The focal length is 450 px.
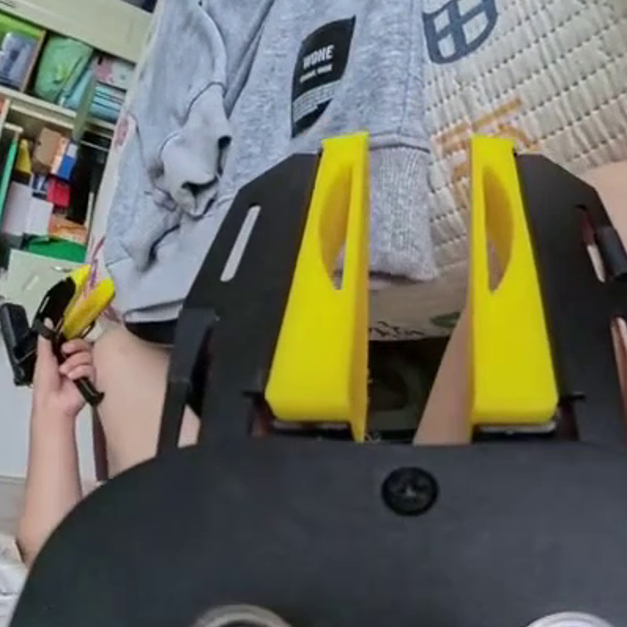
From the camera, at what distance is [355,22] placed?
0.247 m

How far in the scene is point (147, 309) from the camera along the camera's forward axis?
1.610ft

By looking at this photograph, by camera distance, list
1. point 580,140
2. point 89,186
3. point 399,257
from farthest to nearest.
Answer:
point 89,186, point 399,257, point 580,140

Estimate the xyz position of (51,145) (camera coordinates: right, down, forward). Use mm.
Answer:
(-1600, -835, 2348)

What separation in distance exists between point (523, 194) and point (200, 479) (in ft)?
0.262

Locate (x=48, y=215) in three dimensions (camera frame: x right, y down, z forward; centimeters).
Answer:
(-167.5, -47.2, 257.2)

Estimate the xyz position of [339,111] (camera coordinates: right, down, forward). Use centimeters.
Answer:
(1.2, -11.0, 23.0)

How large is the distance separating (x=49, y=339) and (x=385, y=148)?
0.557m

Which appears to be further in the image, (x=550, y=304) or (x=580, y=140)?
(x=580, y=140)

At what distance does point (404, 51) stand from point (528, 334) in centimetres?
19.6

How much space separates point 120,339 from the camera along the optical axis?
0.604m

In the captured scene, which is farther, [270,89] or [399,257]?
[270,89]

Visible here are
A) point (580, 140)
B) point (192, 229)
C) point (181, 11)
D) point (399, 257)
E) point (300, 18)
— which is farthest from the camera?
point (181, 11)

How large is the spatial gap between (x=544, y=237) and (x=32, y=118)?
2944mm

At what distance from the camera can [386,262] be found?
0.715 ft

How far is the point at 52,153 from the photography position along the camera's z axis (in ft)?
7.765

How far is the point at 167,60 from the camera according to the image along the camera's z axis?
600 millimetres

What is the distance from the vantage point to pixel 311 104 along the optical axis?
26.3cm

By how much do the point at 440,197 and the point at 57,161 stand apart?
9.150 feet

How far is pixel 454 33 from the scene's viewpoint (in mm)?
196

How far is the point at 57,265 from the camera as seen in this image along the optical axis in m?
2.380

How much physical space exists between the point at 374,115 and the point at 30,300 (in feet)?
8.521

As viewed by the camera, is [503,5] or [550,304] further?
[503,5]
